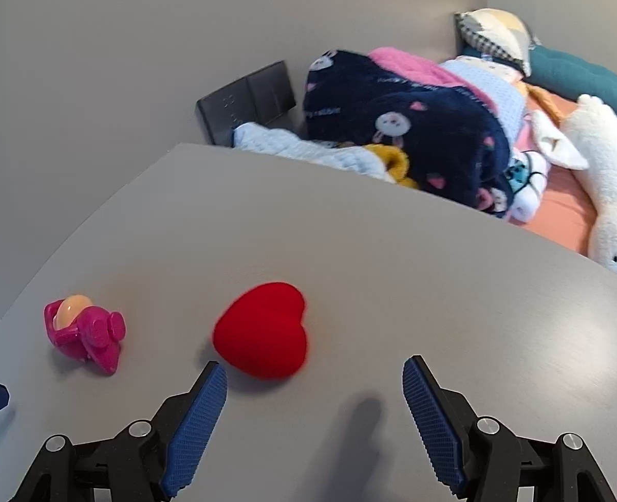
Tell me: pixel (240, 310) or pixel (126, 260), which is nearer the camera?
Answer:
Pixel (240, 310)
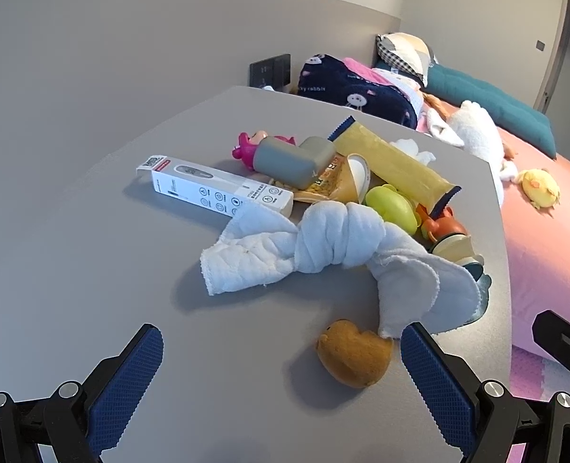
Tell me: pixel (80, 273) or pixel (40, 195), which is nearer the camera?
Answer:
Pixel (80, 273)
